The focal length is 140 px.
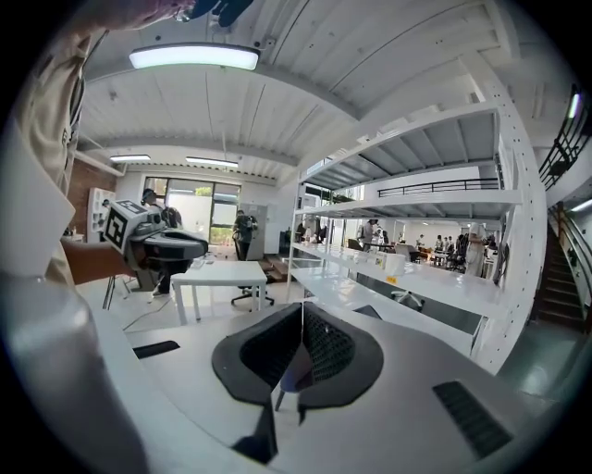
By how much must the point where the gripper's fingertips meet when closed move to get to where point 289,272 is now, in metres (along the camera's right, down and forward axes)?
(-0.159, 0.448, 1.743)

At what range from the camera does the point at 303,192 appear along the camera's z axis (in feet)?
17.823

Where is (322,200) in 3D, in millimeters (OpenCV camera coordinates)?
(875, -1533, 5915)

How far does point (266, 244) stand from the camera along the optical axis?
4.651 meters

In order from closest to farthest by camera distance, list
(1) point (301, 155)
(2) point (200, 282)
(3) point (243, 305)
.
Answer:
(2) point (200, 282) → (3) point (243, 305) → (1) point (301, 155)

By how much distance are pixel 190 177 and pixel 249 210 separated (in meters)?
2.414

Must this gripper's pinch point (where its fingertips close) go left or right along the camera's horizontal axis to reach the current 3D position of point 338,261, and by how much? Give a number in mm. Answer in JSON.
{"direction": "right", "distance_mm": 276}

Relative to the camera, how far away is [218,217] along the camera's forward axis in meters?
4.441

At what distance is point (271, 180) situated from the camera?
4737 millimetres

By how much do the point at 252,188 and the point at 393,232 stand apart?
779.6 cm

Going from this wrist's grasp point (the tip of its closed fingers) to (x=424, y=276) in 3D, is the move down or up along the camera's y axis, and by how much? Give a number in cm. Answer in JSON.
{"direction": "down", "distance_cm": 17.7}

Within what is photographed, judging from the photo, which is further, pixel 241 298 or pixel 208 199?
pixel 208 199

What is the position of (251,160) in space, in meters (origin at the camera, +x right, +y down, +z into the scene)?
(-1.366, -2.009, 3.344)

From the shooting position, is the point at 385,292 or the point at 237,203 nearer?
the point at 385,292

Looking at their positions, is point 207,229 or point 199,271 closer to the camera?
point 199,271

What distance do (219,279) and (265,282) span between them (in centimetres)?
38.9

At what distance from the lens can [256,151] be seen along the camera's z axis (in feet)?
8.865

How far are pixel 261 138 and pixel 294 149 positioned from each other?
74.3 centimetres

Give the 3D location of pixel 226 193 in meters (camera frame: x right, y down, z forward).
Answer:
(-2.673, -1.469, 4.439)

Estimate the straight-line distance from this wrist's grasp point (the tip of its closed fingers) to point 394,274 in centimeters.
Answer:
72.7

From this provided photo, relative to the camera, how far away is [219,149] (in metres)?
2.357

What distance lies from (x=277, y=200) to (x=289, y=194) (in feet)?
1.733

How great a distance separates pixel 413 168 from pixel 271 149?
278.0 cm

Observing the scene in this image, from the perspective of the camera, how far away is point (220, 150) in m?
2.368

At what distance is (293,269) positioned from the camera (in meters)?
1.869

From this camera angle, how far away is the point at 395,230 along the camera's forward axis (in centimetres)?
734.8

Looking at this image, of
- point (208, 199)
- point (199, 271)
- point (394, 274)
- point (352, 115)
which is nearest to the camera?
point (394, 274)
